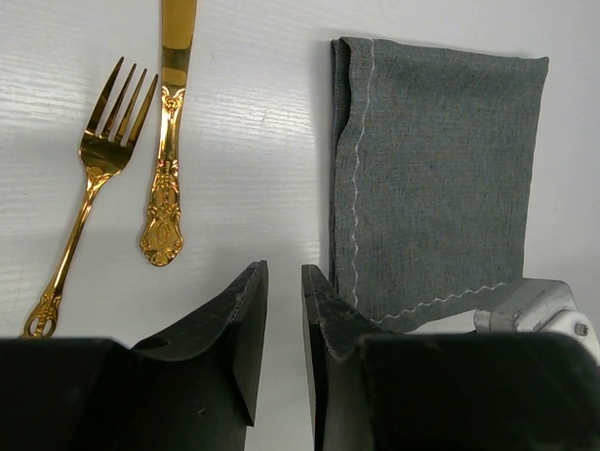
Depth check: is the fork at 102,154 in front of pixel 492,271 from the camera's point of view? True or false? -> true
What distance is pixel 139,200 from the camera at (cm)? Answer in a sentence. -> The camera sees pixel 139,200 at a depth of 23.2cm.
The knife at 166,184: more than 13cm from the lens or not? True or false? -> true
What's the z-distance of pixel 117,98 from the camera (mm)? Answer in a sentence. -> Looking through the camera, pixel 117,98 is about 215mm away.
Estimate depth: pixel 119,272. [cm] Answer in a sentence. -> From the lens, pixel 119,272 is about 23.5cm away.
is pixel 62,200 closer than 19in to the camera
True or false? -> true
